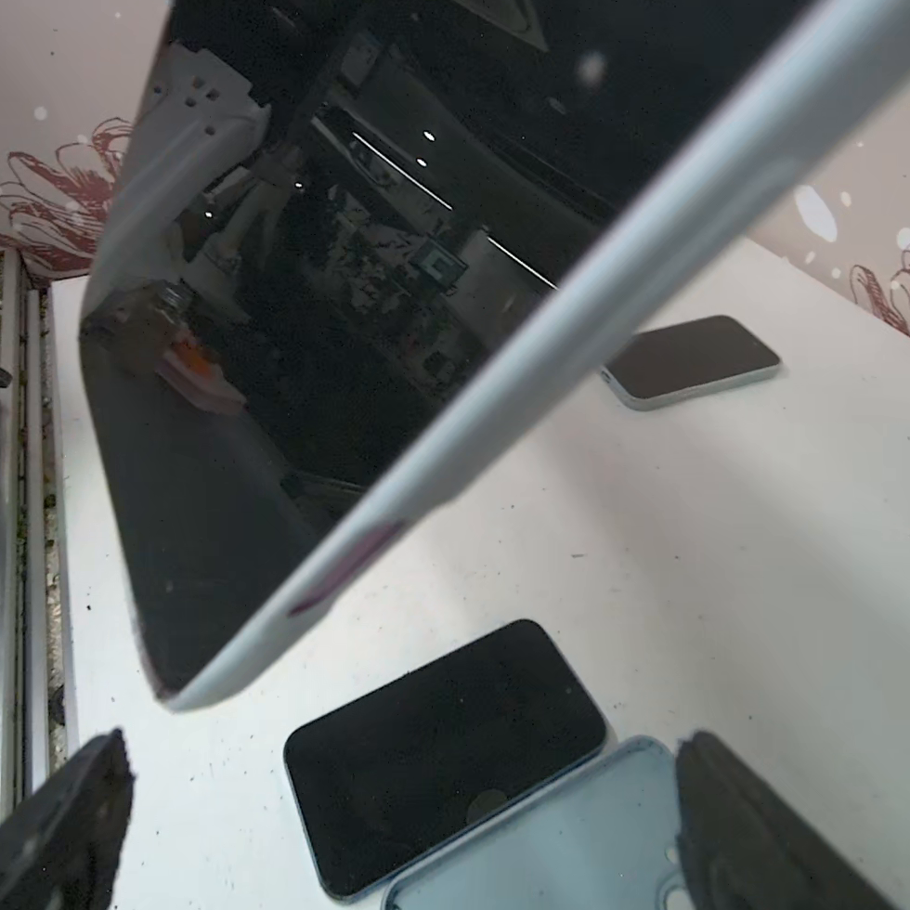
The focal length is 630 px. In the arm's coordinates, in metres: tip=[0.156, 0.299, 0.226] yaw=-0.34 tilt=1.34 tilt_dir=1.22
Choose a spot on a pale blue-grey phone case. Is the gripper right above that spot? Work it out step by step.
Pale blue-grey phone case: at (565, 880)
Going straight down, the gripper lands at: (397, 763)
Error right in the image ≈ 0.081 m
Error up in the image ≈ 0.043 m (measured in the arm's xy plane; from this camera angle, the point appears below the landing spot)
Image right, in the arm's axes = (cos(yaw), sin(yaw)) = (cos(-0.34), sin(-0.34)) = (0.943, -0.333)
Image up, in the arm's axes = (-sin(yaw), cos(yaw)) = (0.333, 0.943)
Move = error right × image right + error up × image up = 0.081 × (0.943, -0.333) + 0.043 × (0.333, 0.943) = (0.091, 0.014) m
Target = tip + move = (0.156, 0.299) + (0.091, 0.014) = (0.247, 0.313) m
Length of the move = √(0.091² + 0.014²) = 0.092 m
Lined up (within 0.02 m)? 0.092 ≥ 0.02, so no
